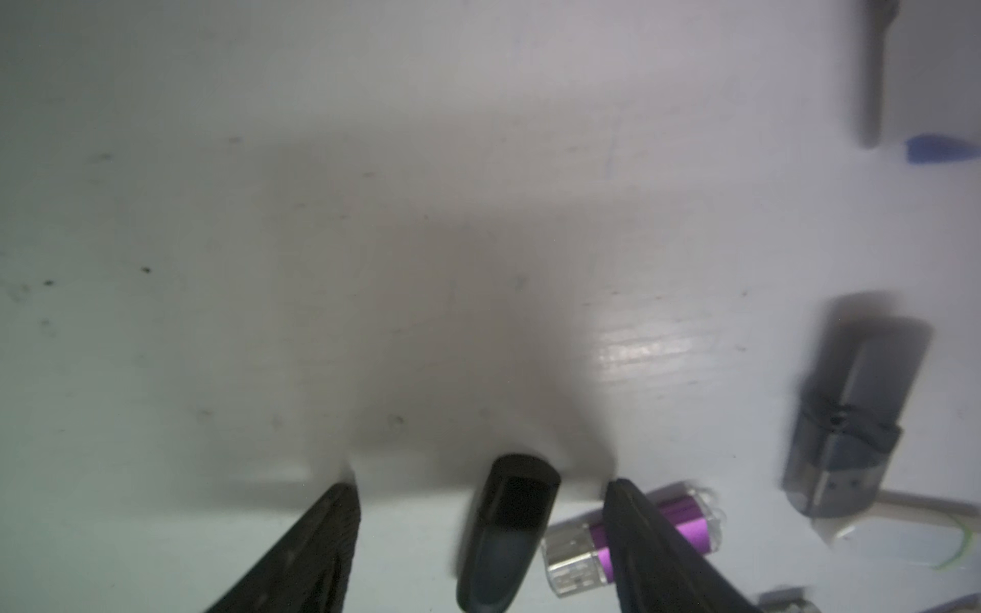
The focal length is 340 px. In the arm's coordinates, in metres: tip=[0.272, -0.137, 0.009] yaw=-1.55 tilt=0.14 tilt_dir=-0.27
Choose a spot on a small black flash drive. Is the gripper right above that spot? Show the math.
Small black flash drive: pixel (508, 531)
Spot straight below the gripper: (487, 497)
Gap right in the picture ≈ 0.005 m
Gap up in the picture ≈ -0.001 m
Picture right, in the arm's axes = (cos(yaw), sin(yaw)) = (cos(-1.55), sin(-1.55)) = (0.021, -1.000)
Picture up, in the arm's axes = (-sin(yaw), cos(yaw)) = (1.000, 0.021)
Move = gap right * picture right + gap up * picture up = 0.005 * (0.021, -1.000) + (-0.001) * (1.000, 0.021) = (-0.001, -0.005) m
Goal = tip + move = (0.272, -0.137) + (-0.001, -0.005) = (0.271, -0.142) m
Length of the move = sqrt((-0.001)^2 + (-0.005)^2) = 0.005 m
Lined up (within 0.02 m)? 0.005 < 0.02, so yes
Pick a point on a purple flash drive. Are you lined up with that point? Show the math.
Purple flash drive: pixel (684, 517)
Spot straight below the gripper: (487, 497)
Gap right in the picture ≈ 0.053 m
Gap up in the picture ≈ -0.003 m
Picture right, in the arm's axes = (cos(yaw), sin(yaw)) = (cos(-1.55), sin(-1.55)) = (0.021, -1.000)
Picture up, in the arm's axes = (-sin(yaw), cos(yaw)) = (1.000, 0.021)
Move = gap right * picture right + gap up * picture up = 0.053 * (0.021, -1.000) + (-0.003) * (1.000, 0.021) = (-0.002, -0.053) m
Goal = tip + move = (0.272, -0.137) + (-0.002, -0.053) = (0.270, -0.190) m
Length of the move = sqrt((-0.002)^2 + (-0.053)^2) = 0.053 m
Lined up (within 0.02 m)? 0.053 >= 0.02, so no
